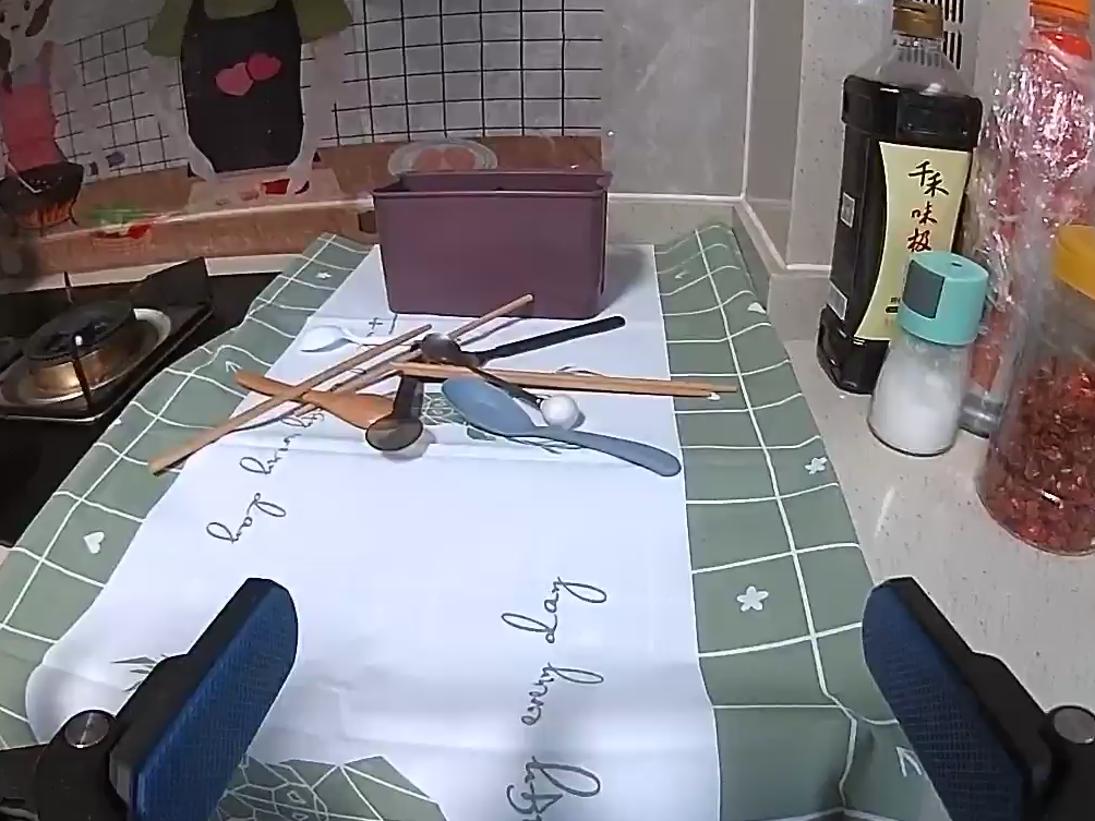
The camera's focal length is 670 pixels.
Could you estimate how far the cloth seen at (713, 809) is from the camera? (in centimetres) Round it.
Approximately 19cm

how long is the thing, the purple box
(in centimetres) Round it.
Approximately 18cm

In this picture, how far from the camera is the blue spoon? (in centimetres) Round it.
Approximately 41cm

